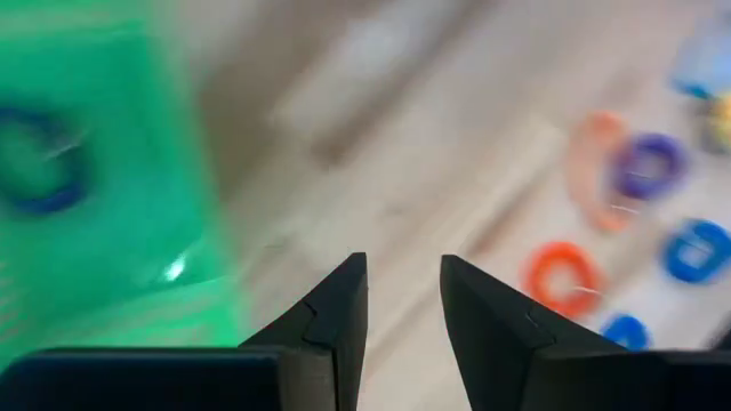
Input: Sideways adjustment for the green basket at (x=104, y=171)? I need it in cm. Digits only. Positive means left.
Output: 13.3
Input: If we only count the gripper's forward direction, how far is the green basket at (x=104, y=171) from the fingertips? I need it in cm. Digits only.
Output: 6.9
Input: tell me up or down in the wrist image to point at the green basket at (x=104, y=171)
Output: up
